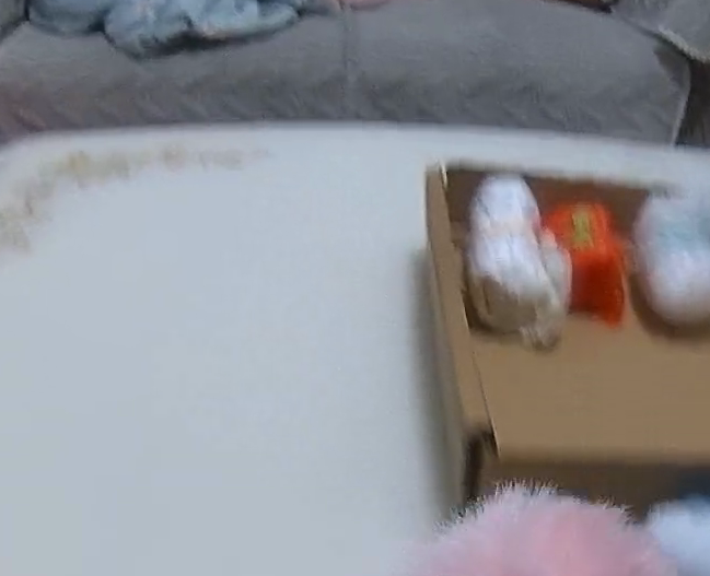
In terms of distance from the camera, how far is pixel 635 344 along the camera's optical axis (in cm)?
35.7

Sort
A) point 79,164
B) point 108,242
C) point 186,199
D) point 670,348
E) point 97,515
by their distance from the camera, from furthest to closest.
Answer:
point 79,164
point 186,199
point 108,242
point 670,348
point 97,515

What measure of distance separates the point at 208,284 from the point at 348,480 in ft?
0.502

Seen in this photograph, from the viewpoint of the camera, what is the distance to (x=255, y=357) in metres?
0.350

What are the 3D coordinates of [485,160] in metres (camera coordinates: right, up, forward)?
(0.086, 0.089, 0.565)

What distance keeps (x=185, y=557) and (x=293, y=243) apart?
21.8 cm

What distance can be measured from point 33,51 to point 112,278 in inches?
36.35

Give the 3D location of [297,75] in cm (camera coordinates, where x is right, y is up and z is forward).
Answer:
(-9.4, 31.1, 119.2)

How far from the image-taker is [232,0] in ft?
3.944

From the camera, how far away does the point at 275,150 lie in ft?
1.845

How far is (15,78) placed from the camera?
1.129 metres

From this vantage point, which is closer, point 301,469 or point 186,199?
point 301,469

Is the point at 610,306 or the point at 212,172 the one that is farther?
the point at 212,172

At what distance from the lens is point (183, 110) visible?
1179 mm

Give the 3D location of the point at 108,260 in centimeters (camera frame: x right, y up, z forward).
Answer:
(-13.0, 1.9, 42.4)

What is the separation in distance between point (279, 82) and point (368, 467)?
3.197 ft

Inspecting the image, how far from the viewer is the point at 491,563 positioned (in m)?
0.143

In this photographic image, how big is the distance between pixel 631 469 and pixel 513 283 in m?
0.124

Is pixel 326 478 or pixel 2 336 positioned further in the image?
pixel 2 336

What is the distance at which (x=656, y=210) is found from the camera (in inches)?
15.07

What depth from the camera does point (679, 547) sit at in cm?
20.5

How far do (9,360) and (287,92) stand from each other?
90.5 cm

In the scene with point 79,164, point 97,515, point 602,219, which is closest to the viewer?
point 97,515
